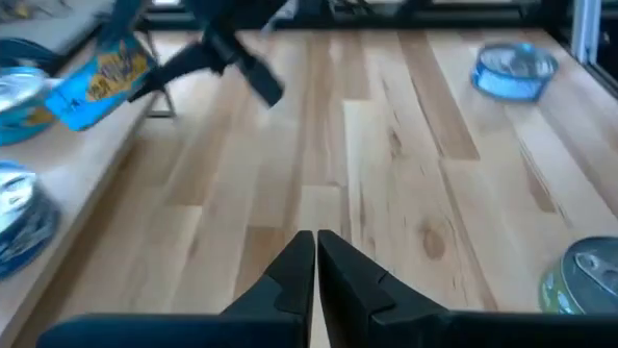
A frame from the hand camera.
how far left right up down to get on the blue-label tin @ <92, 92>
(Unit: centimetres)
14.9 cm left / 3.9 cm up.
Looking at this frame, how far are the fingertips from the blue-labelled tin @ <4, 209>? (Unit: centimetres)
Approximately 21.4 cm.
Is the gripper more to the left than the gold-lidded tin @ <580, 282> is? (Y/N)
Y.
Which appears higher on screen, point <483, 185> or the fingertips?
Point <483, 185>.
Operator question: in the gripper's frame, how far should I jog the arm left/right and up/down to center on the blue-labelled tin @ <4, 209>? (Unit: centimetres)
18.9 cm left / 2.9 cm down.
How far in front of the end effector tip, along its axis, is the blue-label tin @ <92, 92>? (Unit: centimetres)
Approximately 14.8 cm.
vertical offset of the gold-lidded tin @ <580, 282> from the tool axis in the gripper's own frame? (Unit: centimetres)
7.3 cm down.
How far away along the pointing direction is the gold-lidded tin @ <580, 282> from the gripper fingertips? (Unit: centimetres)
Approximately 8.2 cm.
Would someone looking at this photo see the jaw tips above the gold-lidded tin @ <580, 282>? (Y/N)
Y.
